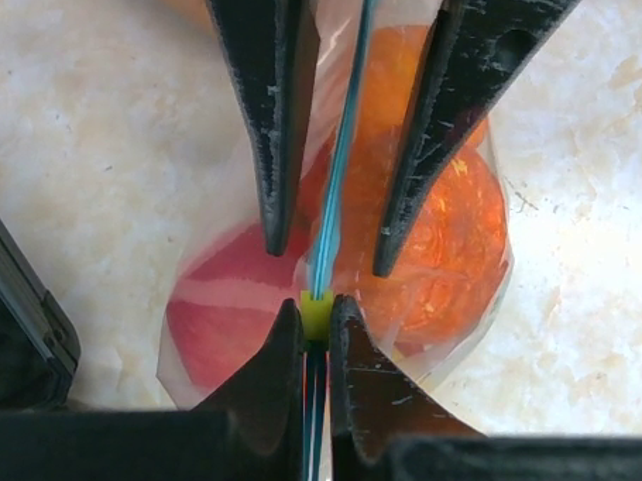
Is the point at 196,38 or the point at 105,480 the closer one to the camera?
the point at 105,480

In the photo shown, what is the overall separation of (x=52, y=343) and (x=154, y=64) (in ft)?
0.697

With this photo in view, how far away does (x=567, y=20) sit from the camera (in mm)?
408

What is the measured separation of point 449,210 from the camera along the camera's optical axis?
19.1 cm

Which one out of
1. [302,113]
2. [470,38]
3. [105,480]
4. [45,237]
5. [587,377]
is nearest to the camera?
[105,480]

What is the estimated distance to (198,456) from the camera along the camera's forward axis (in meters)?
0.033

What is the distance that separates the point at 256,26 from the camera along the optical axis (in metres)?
0.117

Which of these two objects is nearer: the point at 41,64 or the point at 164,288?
the point at 164,288

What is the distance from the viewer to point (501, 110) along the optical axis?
0.395 meters

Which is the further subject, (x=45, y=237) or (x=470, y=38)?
(x=45, y=237)

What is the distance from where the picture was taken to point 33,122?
422 millimetres

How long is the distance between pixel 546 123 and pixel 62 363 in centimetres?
31.9

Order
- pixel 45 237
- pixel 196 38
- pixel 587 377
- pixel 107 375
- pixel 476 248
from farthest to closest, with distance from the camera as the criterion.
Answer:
pixel 196 38, pixel 45 237, pixel 107 375, pixel 587 377, pixel 476 248

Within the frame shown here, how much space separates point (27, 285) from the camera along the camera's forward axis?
1.020 feet

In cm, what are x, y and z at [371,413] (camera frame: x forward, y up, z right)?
(8.1, -2.3, 0.7)

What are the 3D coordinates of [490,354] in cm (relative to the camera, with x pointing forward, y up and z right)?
(35.7, -6.7, 9.9)

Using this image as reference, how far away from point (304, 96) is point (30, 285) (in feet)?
0.757

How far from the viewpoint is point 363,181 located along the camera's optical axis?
7.27 inches

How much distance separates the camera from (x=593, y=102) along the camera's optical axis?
0.391 m

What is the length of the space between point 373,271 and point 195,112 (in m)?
0.285

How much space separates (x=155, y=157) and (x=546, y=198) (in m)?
0.254

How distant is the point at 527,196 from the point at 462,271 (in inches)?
8.23

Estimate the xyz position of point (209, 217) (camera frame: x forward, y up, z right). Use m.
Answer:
(0.393, 0.015, -0.072)
